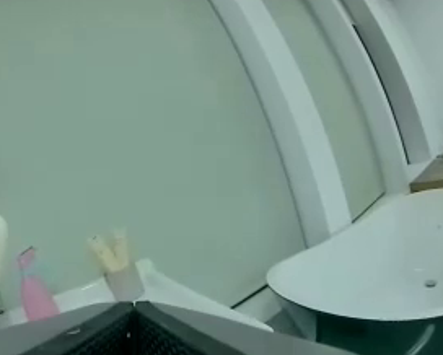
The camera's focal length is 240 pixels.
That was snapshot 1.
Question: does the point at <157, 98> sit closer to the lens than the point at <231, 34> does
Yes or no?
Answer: yes

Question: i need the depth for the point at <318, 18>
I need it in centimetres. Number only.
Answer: 187

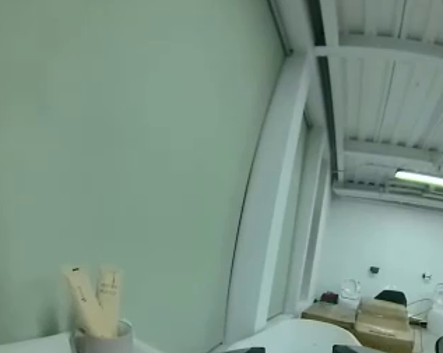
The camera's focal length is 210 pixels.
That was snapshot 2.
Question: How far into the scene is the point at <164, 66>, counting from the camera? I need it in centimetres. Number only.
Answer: 78

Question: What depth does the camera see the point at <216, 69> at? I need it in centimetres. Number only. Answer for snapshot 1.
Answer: 123

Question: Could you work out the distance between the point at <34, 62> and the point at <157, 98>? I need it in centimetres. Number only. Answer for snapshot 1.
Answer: 55

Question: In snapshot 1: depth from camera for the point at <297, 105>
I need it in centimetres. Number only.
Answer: 121

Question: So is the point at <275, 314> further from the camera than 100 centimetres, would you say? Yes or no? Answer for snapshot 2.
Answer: yes

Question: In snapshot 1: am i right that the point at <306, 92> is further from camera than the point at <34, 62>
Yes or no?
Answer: yes

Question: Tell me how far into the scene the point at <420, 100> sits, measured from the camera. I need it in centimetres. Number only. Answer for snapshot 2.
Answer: 176

